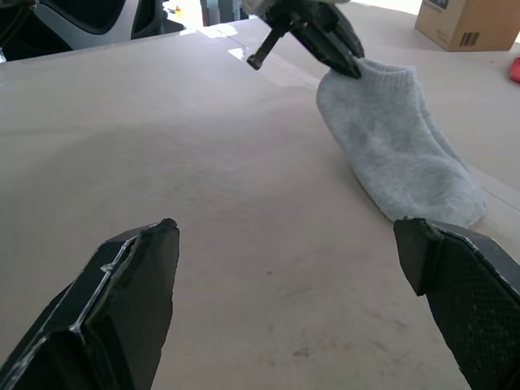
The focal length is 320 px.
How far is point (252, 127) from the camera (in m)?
0.348
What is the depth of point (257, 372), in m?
0.165
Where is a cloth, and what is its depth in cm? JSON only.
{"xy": [405, 162], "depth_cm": 26.1}
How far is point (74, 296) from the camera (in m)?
0.060
